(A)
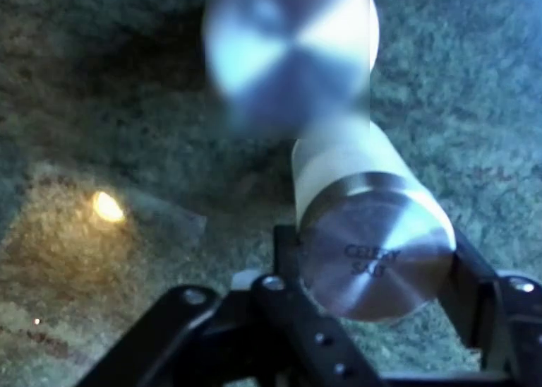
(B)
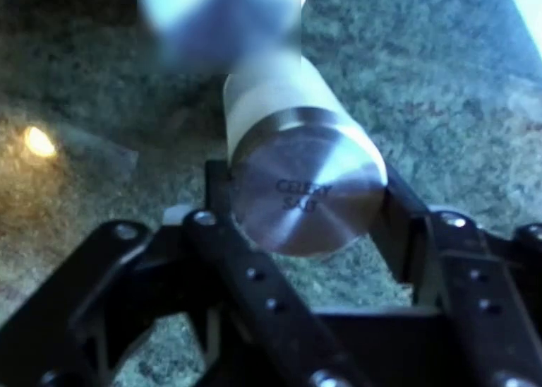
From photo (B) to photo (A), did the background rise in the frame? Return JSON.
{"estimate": "no"}
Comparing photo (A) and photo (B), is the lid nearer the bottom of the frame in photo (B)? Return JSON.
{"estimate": "no"}
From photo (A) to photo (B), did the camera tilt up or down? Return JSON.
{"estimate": "down"}
